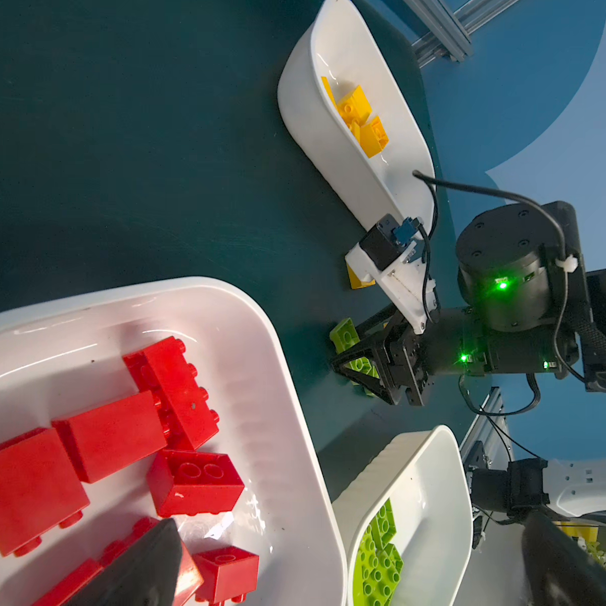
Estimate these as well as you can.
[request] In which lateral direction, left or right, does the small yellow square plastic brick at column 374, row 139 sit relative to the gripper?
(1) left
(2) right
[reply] (2)
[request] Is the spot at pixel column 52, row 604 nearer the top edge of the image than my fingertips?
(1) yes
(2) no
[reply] (2)
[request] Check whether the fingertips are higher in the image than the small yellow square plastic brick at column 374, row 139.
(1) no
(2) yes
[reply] (1)
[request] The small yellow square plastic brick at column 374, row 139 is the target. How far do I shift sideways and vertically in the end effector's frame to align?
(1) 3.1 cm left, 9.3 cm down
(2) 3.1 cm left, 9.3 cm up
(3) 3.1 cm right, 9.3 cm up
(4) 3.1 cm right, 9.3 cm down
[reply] (3)
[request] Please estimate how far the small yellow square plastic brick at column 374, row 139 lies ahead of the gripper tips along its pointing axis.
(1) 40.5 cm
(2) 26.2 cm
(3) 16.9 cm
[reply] (1)
